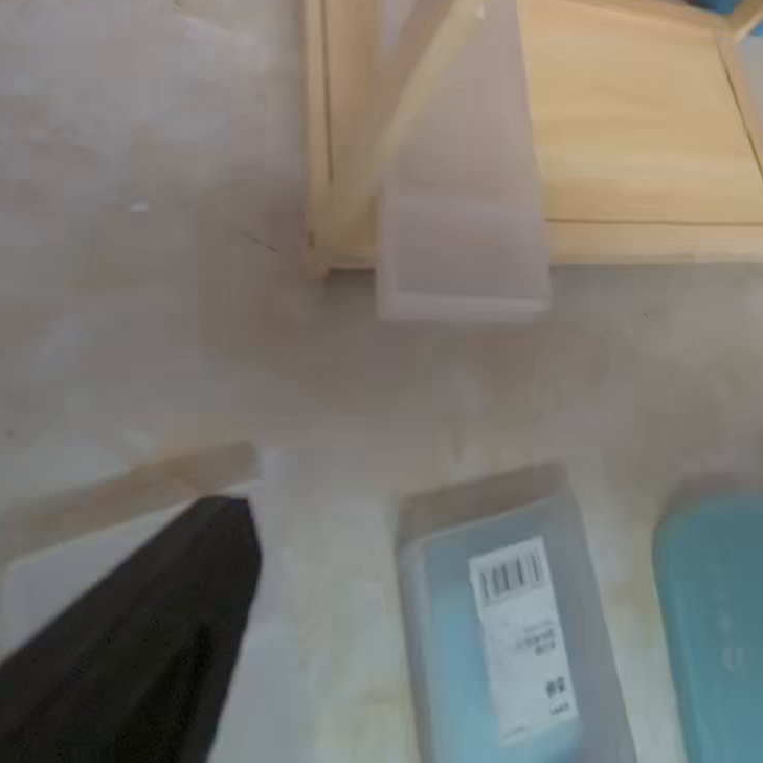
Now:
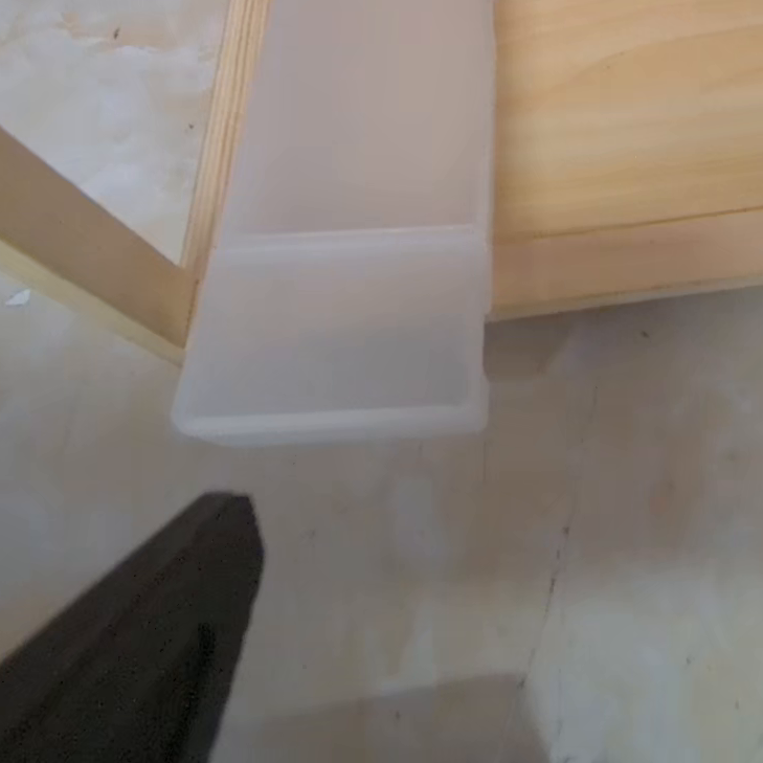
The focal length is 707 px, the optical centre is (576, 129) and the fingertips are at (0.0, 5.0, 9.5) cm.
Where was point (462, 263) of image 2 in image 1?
[531, 230]
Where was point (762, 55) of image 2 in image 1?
[641, 136]
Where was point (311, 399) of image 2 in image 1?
[465, 291]
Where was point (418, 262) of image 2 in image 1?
[507, 225]
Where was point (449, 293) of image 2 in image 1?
[528, 246]
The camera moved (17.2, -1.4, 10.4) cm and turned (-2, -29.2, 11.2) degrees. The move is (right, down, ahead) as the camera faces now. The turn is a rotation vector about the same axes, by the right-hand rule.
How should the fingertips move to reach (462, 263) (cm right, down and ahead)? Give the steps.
Match in image 1: (531, 230)
Lens distortion: small
Corrected for the turn = (531, 230) rotated by (2, 29.2, -11.2) degrees = (933, 184)
Parallax in x = 933 − 462 = 471 px
Pixels from centre = 933 − 576 = 357 px
Depth = (focal length × move right − pixels from centre × move ahead) / parallax = (707 × 17.2 − 357 × 10.4) / 471 = (12160.4 − 3712.8) / 471 = 8447.6 / 471 = 17.9 cm
Right of the camera ≈ -2.9 cm
Down from the camera ≈ 3.2 cm
Offset = (right, down, depth) − fingertips = (-2.9, 3.2, 17.9) − (0.0, 5.0, 9.5) = (-2.9, -1.8, 8.4) cm
Would the fingertips close on that exact spot? no
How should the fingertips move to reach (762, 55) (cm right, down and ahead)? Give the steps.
Match in image 1: (641, 136)
Lens distortion: small
Corrected for the turn = (641, 136) rotated by (2, 29.2, -11.2) degrees = (1056, 54)
Parallax in x = 1056 − 762 = 294 px
Pixels from centre = 1056 − 576 = 480 px
Depth = (focal length × move right − pixels from centre × move ahead) / parallax = (707 × 17.2 − 480 × 10.4) / 294 = (12160.4 − 4992) / 294 = 7168.4 / 294 = 24.4 cm
Right of the camera ≈ 6.4 cm
Down from the camera ≈ -2.4 cm
Offset = (right, down, depth) − fingertips = (6.4, -2.4, 24.4) − (0.0, 5.0, 9.5) = (6.4, -7.4, 14.9) cm
Would the fingertips close on that exact spot? no
